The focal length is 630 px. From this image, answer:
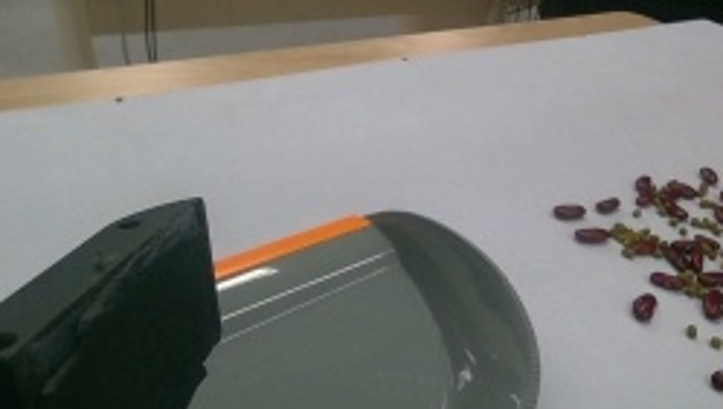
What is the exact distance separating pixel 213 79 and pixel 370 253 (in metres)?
0.26

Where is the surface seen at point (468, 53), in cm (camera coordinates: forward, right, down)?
(50.4, 8.8, -12.2)

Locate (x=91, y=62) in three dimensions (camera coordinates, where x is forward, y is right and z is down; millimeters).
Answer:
(1519, -595, -319)

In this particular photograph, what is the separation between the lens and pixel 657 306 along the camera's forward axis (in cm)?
25.0

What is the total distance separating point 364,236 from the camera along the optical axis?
272 mm

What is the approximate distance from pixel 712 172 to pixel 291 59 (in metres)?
0.33

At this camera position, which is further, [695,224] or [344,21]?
[344,21]

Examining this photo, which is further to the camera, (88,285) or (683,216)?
(683,216)

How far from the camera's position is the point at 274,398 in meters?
0.21

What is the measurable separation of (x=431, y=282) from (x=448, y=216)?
0.218 ft

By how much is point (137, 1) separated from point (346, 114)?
1237 millimetres

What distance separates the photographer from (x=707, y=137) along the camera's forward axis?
1.281 ft

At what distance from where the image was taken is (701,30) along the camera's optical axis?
0.62m

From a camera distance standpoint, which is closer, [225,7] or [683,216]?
[683,216]

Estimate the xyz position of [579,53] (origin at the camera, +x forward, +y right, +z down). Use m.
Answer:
(0.524, 0.188, -0.131)

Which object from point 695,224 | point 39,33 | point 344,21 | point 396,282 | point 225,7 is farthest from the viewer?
point 39,33

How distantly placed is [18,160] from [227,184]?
99 mm

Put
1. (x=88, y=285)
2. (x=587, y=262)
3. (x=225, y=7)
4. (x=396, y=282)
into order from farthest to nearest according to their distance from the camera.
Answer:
1. (x=225, y=7)
2. (x=587, y=262)
3. (x=396, y=282)
4. (x=88, y=285)

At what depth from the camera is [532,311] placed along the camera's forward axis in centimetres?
24.5

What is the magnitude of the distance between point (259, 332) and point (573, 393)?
112mm

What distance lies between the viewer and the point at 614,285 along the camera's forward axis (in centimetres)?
26.0

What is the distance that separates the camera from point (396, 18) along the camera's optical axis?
1.75m

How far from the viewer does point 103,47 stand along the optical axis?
4.895 ft
